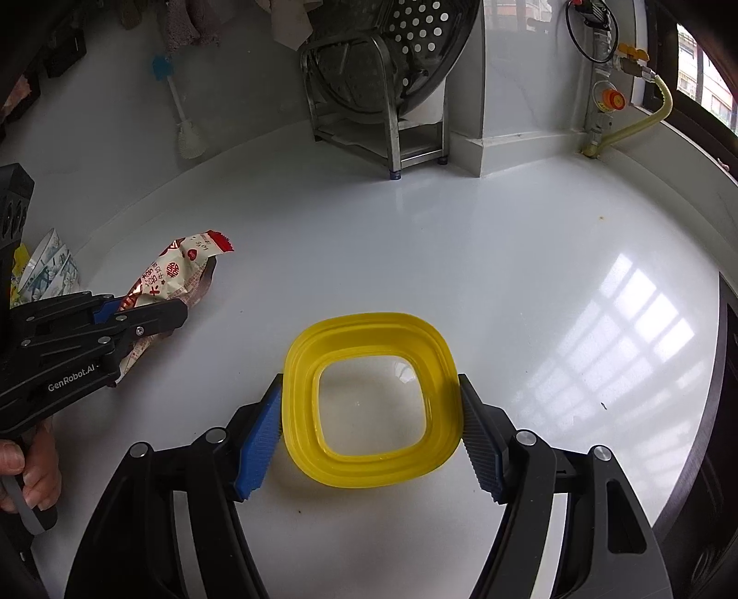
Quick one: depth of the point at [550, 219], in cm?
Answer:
22.2 cm
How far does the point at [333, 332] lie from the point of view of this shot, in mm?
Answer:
124 mm
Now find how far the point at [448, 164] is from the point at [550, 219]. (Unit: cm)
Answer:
14.0 cm
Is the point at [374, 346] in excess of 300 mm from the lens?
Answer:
no
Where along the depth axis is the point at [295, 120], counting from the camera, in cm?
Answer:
36.0 cm
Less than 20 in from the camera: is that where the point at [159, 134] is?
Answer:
yes
